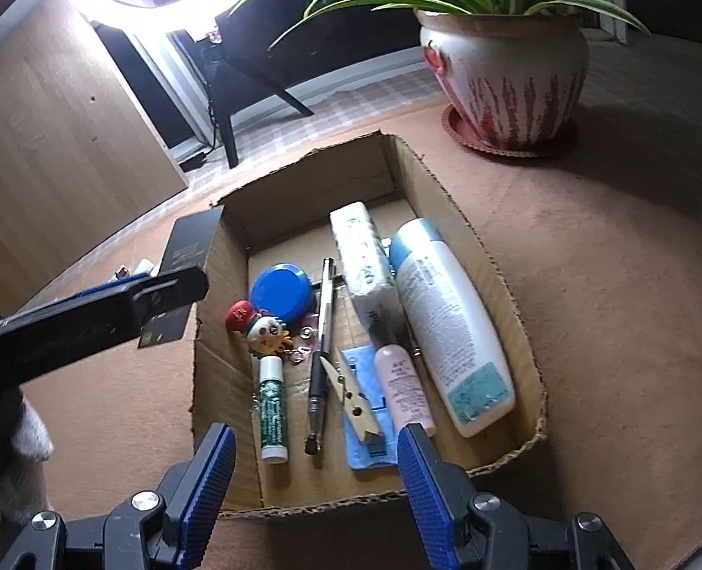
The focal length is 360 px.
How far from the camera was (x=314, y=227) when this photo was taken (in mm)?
328

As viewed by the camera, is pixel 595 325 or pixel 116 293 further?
pixel 595 325

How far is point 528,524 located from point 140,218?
602 millimetres

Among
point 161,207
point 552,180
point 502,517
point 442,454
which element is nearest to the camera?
point 502,517

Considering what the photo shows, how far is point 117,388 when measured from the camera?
0.29 m

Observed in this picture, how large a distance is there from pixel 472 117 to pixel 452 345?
243 millimetres

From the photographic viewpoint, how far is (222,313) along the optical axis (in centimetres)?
24.8

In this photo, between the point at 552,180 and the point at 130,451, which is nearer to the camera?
the point at 130,451

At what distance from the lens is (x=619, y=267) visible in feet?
0.73

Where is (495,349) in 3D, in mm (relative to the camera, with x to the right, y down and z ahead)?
(73, 30, 170)

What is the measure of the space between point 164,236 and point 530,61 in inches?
17.70

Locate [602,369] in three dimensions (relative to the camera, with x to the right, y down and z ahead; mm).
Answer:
(160, 46, 186)

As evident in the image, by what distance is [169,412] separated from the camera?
10.20 inches

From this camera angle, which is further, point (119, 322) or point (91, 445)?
point (91, 445)

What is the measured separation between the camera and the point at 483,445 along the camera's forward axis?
0.18 metres

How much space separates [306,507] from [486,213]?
0.26 m

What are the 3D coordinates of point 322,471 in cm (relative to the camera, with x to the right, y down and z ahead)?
(-1.5, 10.9, 19.3)

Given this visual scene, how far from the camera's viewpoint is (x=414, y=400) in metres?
0.18

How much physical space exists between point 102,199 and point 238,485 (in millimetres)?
512

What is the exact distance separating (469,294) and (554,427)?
0.09m

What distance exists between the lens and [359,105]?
1.628ft

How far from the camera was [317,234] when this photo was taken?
0.32 m

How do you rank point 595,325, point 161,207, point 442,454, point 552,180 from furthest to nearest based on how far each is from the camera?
point 161,207, point 552,180, point 595,325, point 442,454
